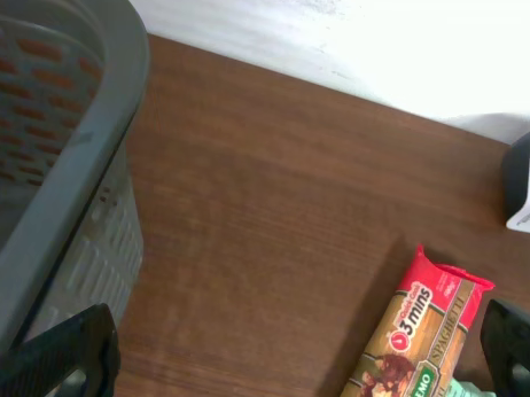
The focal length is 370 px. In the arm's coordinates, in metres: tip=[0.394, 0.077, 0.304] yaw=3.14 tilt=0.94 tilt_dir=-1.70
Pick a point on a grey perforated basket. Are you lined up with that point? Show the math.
Grey perforated basket: pixel (41, 54)
Where the gripper would land if it went straight down: (246, 368)
Offset right in the image: about -0.146 m
Offset up in the image: about 0.164 m
Image right, in the arm's axes = (cos(yaw), sin(yaw)) = (cos(3.14), sin(3.14)) = (-1.000, 0.002)
Image up, in the arm's axes = (-sin(yaw), cos(yaw)) = (-0.002, -1.000)
Move = offset right * image right + offset up * image up = -0.146 * (-1.000, 0.002) + 0.164 * (-0.002, -1.000) = (0.146, -0.164) m
Target = tip + move = (0.394, 0.077) + (0.146, -0.164) = (0.540, -0.087) m
Length of the move = sqrt(0.146^2 + (-0.164)^2) = 0.220 m
Lined up (within 0.02 m)? 0.220 >= 0.02, so no
